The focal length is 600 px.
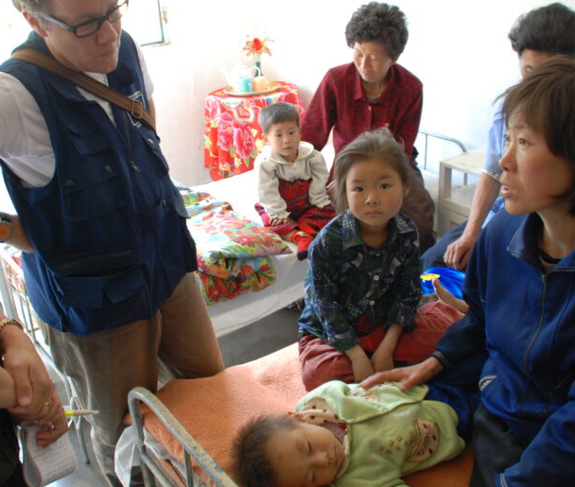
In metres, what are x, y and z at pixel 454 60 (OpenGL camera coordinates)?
(1.02, 1.12, -3.65)

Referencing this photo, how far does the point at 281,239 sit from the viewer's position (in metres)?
2.92

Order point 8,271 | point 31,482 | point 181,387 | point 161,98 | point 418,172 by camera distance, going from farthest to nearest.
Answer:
point 161,98, point 418,172, point 8,271, point 181,387, point 31,482

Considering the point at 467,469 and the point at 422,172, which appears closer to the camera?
the point at 467,469

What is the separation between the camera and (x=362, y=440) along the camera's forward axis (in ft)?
4.72

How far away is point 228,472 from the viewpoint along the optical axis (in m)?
1.46

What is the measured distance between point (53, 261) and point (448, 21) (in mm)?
2935

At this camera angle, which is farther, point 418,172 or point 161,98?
point 161,98

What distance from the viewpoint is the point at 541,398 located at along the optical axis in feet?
4.34

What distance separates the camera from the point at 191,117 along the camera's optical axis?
5.17 metres

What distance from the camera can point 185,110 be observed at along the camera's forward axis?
16.8ft

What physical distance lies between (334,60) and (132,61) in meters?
3.02

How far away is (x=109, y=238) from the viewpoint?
61.2 inches

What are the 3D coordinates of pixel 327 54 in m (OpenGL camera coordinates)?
(0.30, 1.43, -4.57)

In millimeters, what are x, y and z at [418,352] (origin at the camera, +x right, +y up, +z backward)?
(400, -332, -1825)

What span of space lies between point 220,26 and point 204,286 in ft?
10.4

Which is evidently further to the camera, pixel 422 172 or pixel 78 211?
pixel 422 172

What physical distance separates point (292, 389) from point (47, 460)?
787 mm

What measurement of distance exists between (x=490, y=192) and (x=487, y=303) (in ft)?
3.57

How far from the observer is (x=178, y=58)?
4.97 m

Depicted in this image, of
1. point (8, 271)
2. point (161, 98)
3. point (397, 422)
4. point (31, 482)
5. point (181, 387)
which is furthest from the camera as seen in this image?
point (161, 98)

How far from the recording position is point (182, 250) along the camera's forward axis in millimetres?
1813

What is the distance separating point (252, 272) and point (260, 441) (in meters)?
1.42
